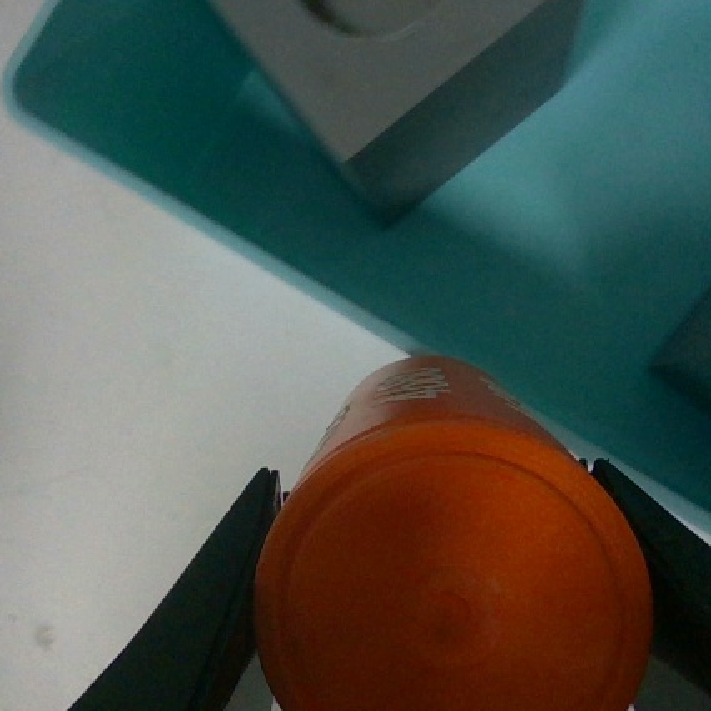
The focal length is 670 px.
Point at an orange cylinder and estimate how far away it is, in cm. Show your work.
Position in the image: (452, 581)
Edges: (267, 539), (636, 539)
Apparent size = 636 − 267 = 369 px
Actual size ≈ 4.2 cm
Distance from the camera = focal length × actual size / apparent size = 670 × 4.2 / 369 = 7.6 cm
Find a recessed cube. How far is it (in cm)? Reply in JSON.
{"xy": [390, 32], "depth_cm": 19.8}
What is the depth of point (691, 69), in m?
0.26
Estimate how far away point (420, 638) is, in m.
0.07
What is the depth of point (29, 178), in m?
0.30
